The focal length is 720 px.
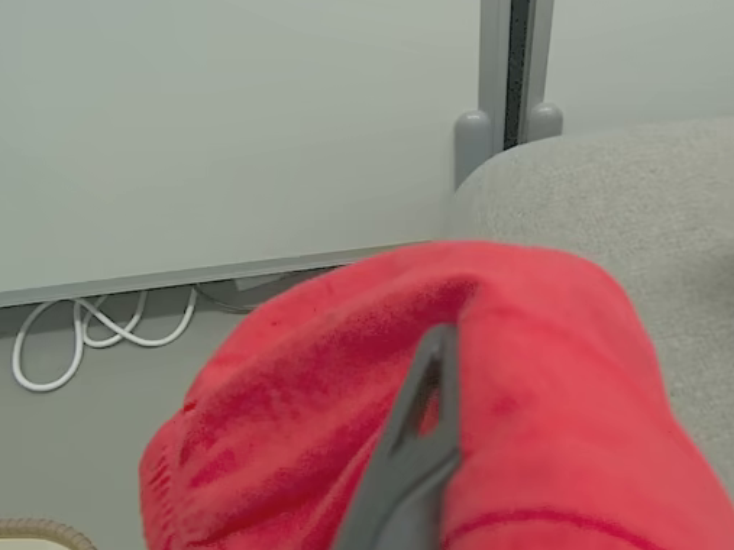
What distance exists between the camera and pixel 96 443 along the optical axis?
0.75 m

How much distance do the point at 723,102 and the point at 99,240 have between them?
0.70 m

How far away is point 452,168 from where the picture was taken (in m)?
0.78

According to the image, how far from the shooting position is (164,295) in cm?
92.1

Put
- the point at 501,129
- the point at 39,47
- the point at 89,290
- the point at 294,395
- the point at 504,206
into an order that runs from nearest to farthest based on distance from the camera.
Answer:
the point at 294,395 < the point at 504,206 < the point at 39,47 < the point at 501,129 < the point at 89,290

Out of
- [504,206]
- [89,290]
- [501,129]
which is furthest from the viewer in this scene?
[89,290]

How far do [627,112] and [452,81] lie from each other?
20.3 centimetres

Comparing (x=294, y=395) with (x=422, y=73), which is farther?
(x=422, y=73)

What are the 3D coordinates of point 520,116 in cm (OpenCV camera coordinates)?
(16.5, -17.2, 75.7)

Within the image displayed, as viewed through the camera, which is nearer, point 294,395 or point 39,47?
point 294,395

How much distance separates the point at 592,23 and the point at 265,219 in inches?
15.72

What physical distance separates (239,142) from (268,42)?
0.11 metres

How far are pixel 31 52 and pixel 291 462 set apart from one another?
26.10 inches

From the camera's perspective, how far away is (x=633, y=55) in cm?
71.5

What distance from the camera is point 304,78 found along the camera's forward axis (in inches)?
27.79

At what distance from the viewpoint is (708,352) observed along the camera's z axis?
28.6cm

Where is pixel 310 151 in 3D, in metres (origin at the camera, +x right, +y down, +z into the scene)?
(-0.057, -0.127, 0.754)

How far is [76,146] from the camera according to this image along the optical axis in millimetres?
729

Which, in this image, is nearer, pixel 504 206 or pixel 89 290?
pixel 504 206

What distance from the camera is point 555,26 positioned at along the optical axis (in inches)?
27.24

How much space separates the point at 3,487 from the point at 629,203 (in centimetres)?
64.1

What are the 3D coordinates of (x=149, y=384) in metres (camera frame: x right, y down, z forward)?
(-0.234, 0.120, 0.808)

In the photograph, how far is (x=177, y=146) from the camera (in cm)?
73.8
